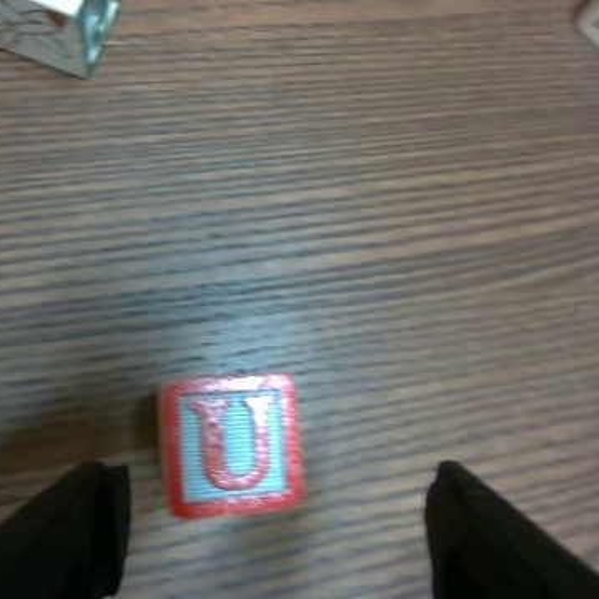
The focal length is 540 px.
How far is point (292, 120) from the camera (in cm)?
17.5
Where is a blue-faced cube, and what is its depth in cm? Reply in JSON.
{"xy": [49, 30], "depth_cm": 14.5}
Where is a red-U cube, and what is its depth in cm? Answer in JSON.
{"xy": [227, 415], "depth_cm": 12.1}
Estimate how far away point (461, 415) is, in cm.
16.5
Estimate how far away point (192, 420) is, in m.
0.120
